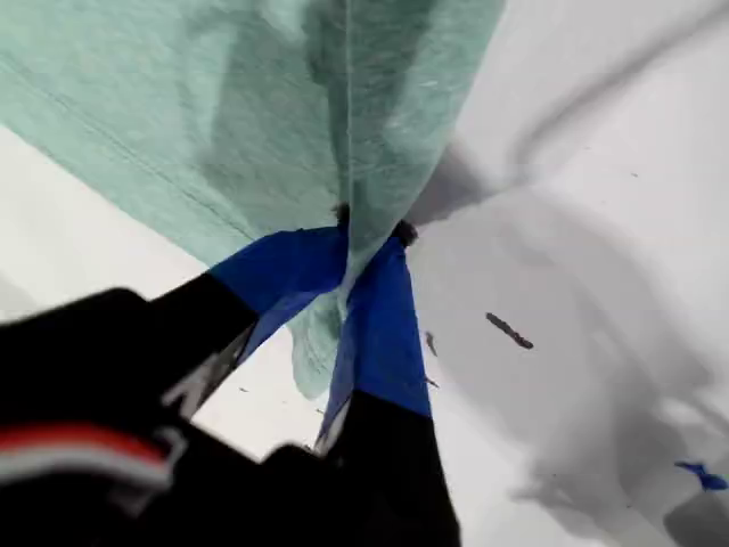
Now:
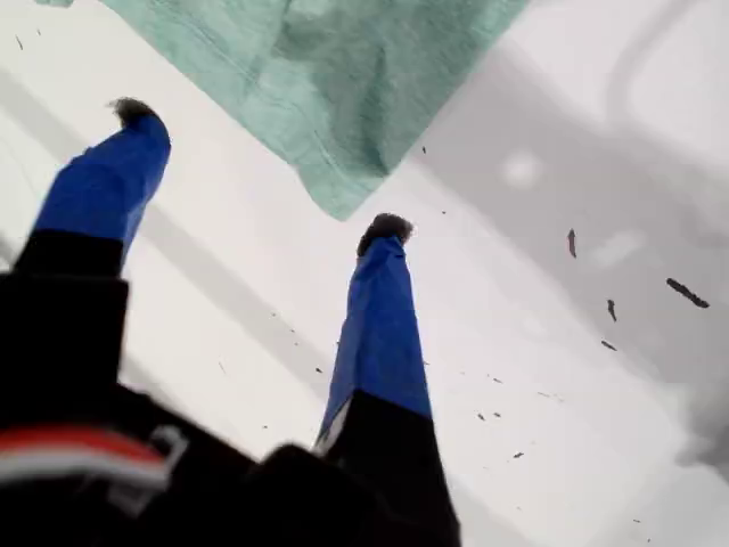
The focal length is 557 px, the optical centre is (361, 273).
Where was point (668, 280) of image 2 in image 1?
[487, 315]
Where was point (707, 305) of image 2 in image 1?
[531, 346]
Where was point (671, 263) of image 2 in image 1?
[490, 299]
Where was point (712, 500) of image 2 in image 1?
[550, 536]
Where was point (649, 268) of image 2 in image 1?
[466, 303]
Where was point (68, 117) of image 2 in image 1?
out of view
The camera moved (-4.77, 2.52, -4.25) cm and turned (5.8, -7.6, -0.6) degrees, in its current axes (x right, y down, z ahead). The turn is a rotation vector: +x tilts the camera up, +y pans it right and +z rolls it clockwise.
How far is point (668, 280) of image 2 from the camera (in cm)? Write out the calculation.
In image 1: (487, 315)
Lens distortion: small
Without the rotation = (487, 315) rotated by (-5.8, 7.6, 0.6) degrees = (569, 377)
Shift in x = 569 − 668 = -99 px
Pixels from centre = 569 − 361 = 208 px
Depth = (focal length × move right − pixels from centre × move ahead) ÷ shift = (557 × (-4.77) − 208 × (-4.25)) ÷ (-99) = (-2656.89 − (-884)) ÷ (-99) = -1772.89 ÷ (-99) = 17.9 cm
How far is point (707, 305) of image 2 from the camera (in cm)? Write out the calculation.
In image 1: (531, 346)
Lens distortion: small
Without the rotation = (531, 346) rotated by (-5.8, 7.6, 0.6) degrees = (619, 412)
Shift in y = 412 − 305 = 107 px
Pixels from centre = 412 − 273 = 139 px
Depth = (focal length × move down − pixels from centre × move ahead) ÷ shift = (557 × 2.52 − 139 × (-4.25)) ÷ 107 = (1403.64 − (-590.75)) ÷ 107 = 1994.39 ÷ 107 = 18.6 cm
